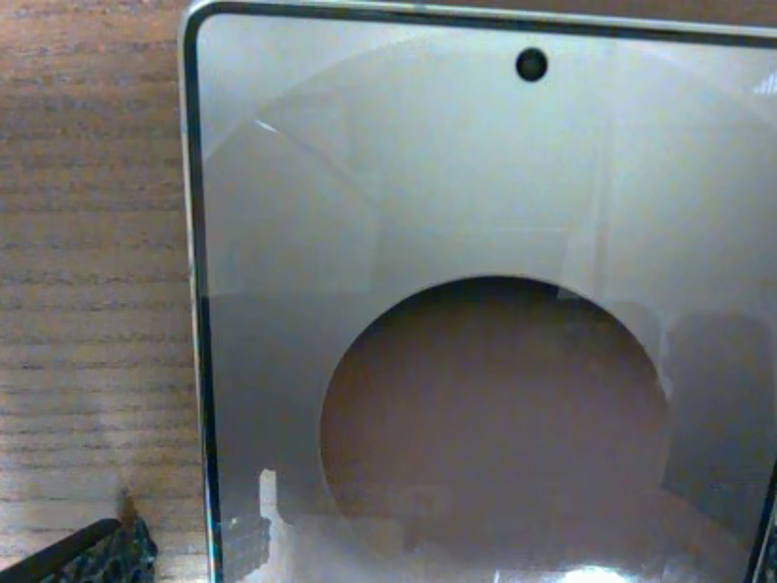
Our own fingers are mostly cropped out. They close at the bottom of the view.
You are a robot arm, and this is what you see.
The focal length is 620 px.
the phone located at [525, 200] horizontal side vs hand: Right.
end effector to the phone located at [525, 200] axial: 7 mm.
